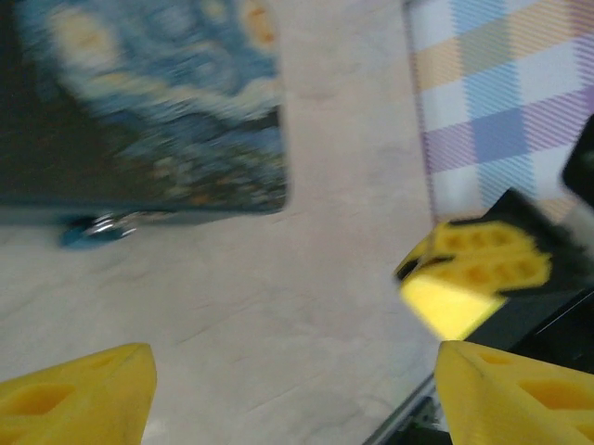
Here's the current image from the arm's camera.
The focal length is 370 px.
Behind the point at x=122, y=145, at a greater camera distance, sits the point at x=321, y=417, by 20 centimeters.
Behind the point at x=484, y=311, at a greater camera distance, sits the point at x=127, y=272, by 6 centimeters.
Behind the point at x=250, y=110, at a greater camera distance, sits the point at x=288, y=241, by 13 centimeters.
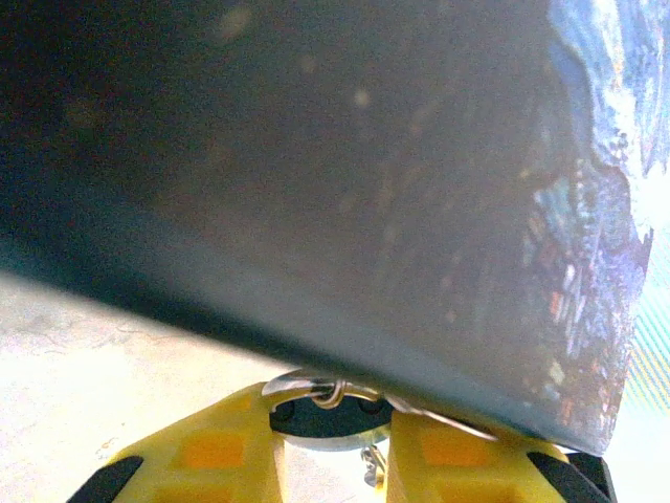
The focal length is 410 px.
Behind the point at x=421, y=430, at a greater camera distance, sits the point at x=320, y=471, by 15 centimeters.
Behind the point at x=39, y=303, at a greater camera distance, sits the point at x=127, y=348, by 2 centimeters.
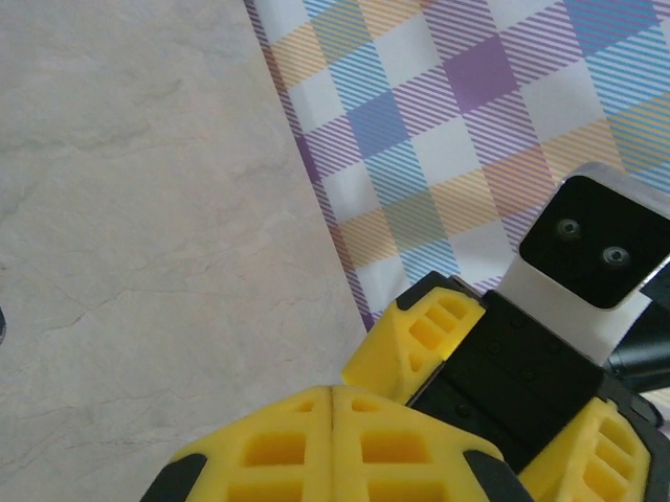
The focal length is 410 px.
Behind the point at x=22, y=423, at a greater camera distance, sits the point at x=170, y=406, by 9 centimeters.
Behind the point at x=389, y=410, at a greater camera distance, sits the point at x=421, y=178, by 61 centimeters.
